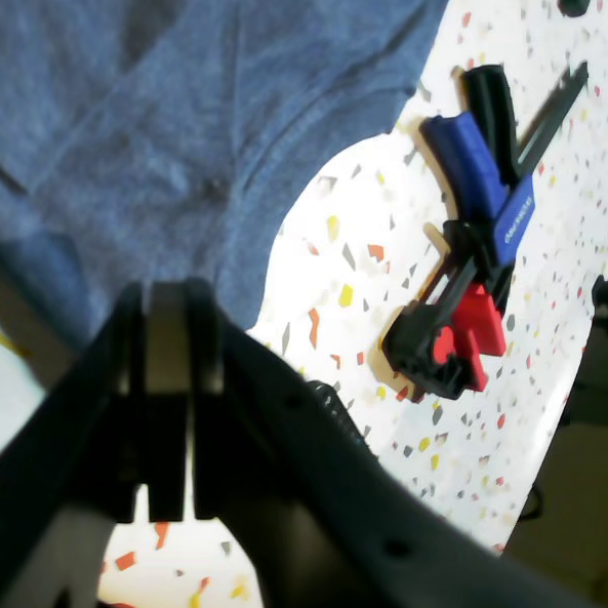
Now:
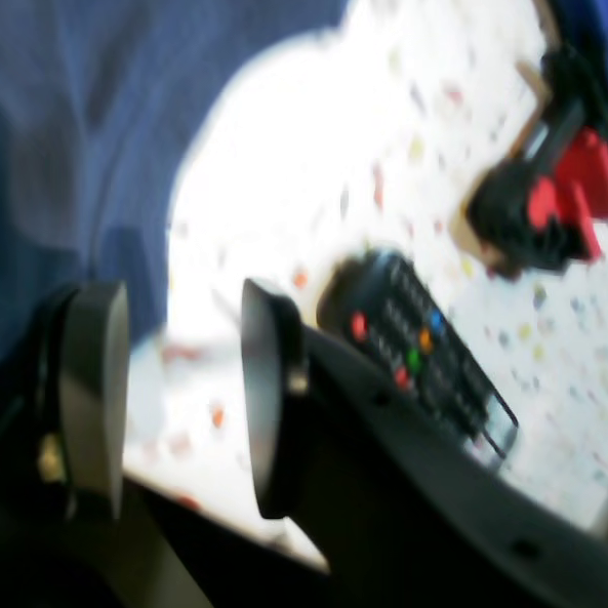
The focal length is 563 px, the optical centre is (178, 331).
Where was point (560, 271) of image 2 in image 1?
[454, 397]
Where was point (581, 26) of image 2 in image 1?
[473, 204]
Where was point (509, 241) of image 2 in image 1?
[416, 373]
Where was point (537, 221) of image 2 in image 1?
[439, 355]
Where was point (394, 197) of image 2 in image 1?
[326, 335]
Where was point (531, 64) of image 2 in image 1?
[435, 227]
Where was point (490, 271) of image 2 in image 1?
[399, 395]
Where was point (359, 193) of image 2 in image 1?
[298, 331]
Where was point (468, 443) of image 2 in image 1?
hidden
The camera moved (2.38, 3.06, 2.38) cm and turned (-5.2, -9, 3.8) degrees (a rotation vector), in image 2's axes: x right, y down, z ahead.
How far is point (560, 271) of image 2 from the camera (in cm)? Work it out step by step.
In image 1: (454, 397)
Lens distortion: small
With the camera's turn undone = (454, 397) rotated by (5.2, 9, -3.8) degrees = (574, 326)
Shift in y = 326 - 271 = 55 px
Pixels from centre = 326 - 331 = -5 px
Depth = (focal length * move down - pixels from centre * move ahead) / shift = (563 * 3.06 - (-5) * 2.38) / 55 = (1722.78 - (-11.9)) / 55 = 1734.68 / 55 = 31.5 cm
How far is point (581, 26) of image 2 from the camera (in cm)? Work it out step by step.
In image 1: (473, 204)
Lens distortion: small
With the camera's turn undone = (473, 204) rotated by (5.2, 9, -3.8) degrees = (595, 107)
Shift in y = 107 - 26 = 81 px
Pixels from centre = 107 - 331 = -224 px
Depth = (focal length * move down - pixels from centre * move ahead) / shift = (563 * 3.06 - (-224) * 2.38) / 81 = (1722.78 - (-533.12)) / 81 = 2255.9 / 81 = 27.9 cm
